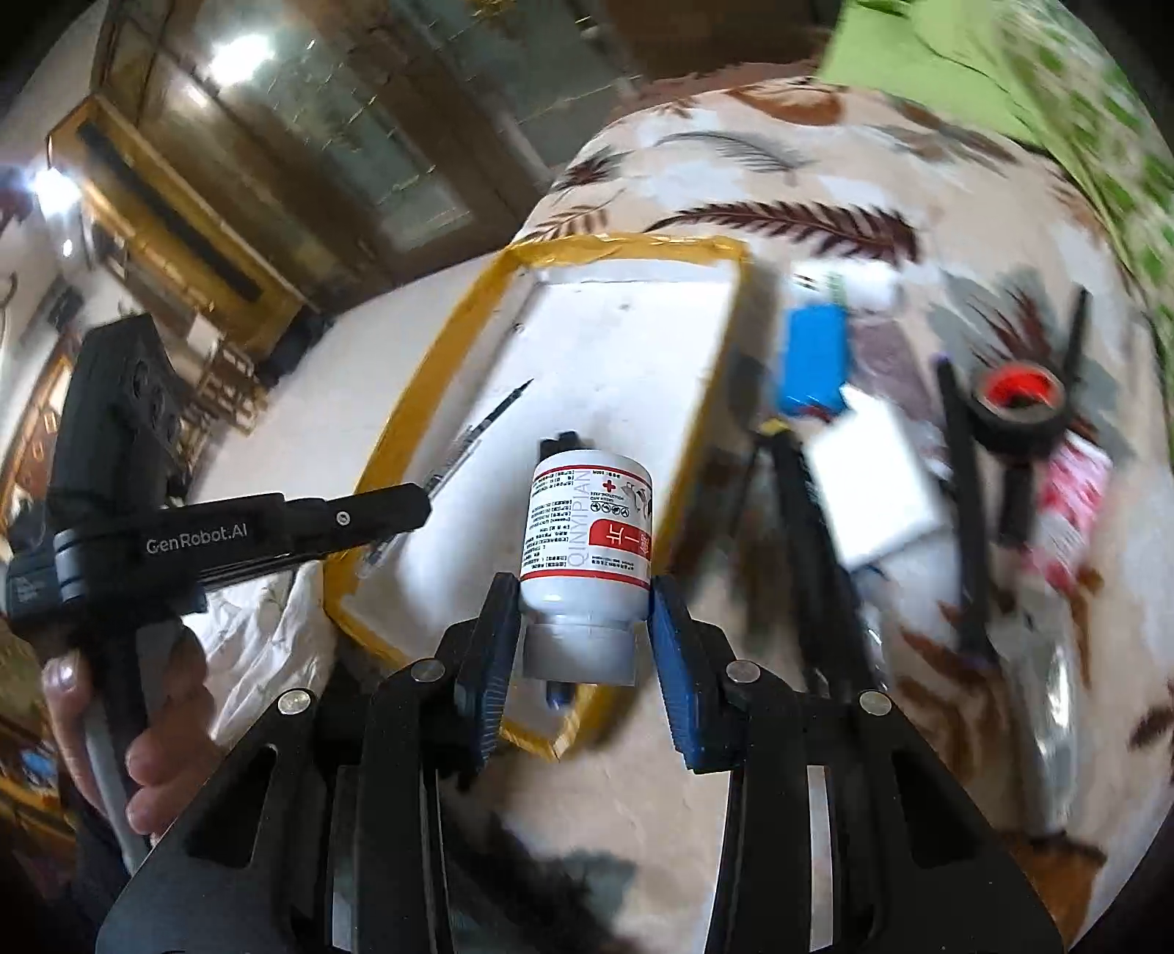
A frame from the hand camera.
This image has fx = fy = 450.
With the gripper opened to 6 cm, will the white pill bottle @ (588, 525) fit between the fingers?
yes
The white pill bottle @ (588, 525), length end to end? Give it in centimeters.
approx. 6.1 cm
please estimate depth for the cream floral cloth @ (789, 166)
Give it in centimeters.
approx. 28.7 cm
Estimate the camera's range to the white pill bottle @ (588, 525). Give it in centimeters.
approx. 11.4 cm
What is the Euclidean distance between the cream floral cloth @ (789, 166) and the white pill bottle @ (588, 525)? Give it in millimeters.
approx. 372 mm
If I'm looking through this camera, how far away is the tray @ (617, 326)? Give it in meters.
approx. 0.292 m
